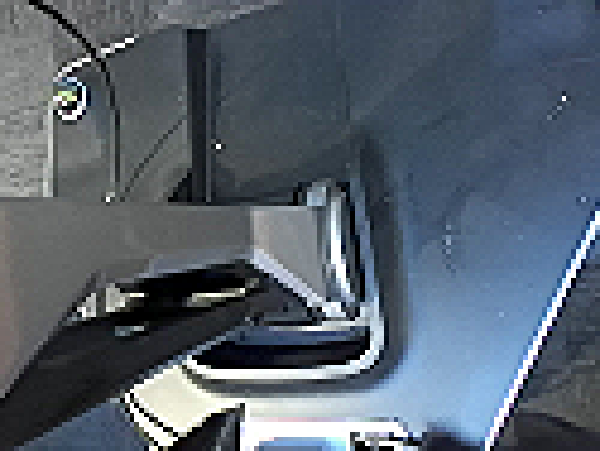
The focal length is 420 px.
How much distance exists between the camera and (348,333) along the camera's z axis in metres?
0.409

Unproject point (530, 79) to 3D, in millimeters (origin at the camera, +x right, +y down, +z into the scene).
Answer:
(200, -127, 359)

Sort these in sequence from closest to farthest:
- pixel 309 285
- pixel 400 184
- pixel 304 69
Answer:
1. pixel 309 285
2. pixel 400 184
3. pixel 304 69

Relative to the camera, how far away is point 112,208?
16.0 cm

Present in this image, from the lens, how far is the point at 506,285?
34.7 cm

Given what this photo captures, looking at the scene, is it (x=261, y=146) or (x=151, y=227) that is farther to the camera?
(x=261, y=146)

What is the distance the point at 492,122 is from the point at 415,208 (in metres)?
0.101

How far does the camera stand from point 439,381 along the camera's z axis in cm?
35.6

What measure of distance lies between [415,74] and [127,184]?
352mm

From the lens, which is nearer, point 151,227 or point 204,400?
point 151,227

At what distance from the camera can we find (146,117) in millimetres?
513

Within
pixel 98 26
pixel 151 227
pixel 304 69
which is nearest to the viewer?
pixel 151 227

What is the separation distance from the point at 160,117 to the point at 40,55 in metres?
0.647

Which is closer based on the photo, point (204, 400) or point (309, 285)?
point (309, 285)

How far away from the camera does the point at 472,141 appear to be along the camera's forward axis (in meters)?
0.370

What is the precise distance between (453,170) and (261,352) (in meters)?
0.259

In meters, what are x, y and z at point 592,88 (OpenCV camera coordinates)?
(0.243, -0.114, 0.341)

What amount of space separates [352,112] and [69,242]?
32.5 cm

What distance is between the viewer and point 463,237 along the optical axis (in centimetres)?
36.3

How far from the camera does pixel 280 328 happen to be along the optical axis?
0.415 m

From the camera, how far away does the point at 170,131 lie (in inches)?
19.57

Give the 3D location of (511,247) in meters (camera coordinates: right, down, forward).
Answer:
(0.179, 0.018, 0.349)
